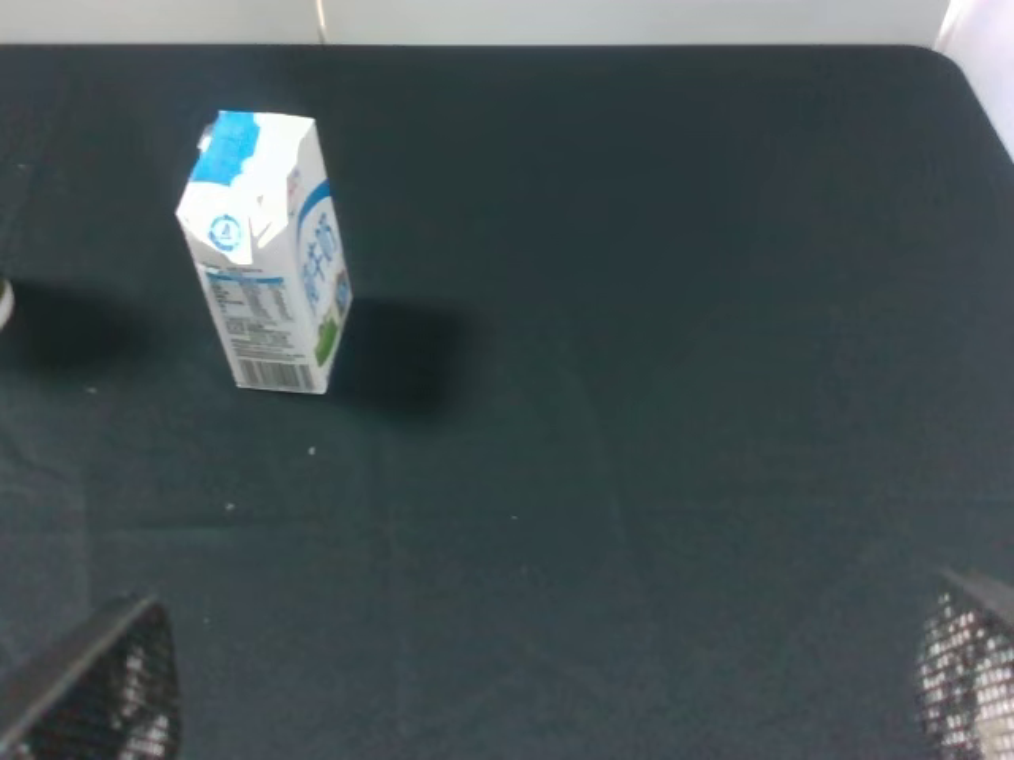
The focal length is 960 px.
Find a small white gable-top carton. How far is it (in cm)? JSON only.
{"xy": [255, 212], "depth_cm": 37.6}
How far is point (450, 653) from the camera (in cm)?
37.7
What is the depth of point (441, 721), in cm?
36.1
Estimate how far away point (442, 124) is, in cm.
58.8
